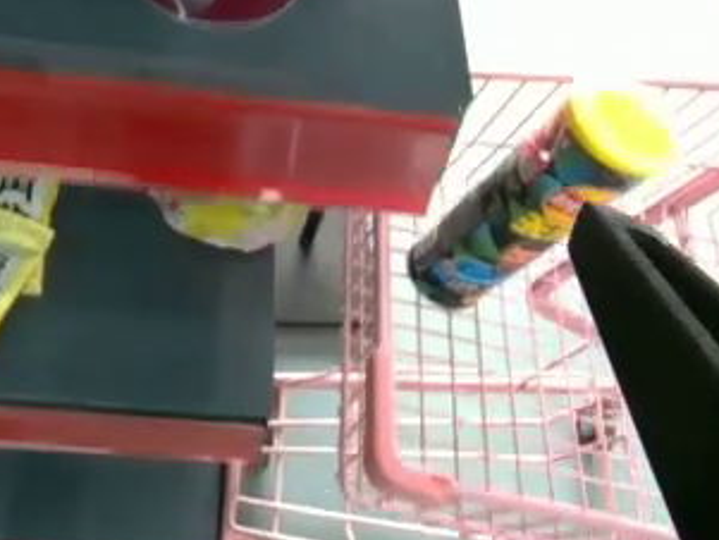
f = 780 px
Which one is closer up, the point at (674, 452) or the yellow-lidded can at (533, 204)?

the point at (674, 452)

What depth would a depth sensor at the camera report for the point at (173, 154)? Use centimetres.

roughly 26.9 cm

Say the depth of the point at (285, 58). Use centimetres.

roughly 27.0 cm

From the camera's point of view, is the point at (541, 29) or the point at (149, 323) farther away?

the point at (541, 29)

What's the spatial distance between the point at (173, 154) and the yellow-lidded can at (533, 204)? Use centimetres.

roughly 30.1 cm

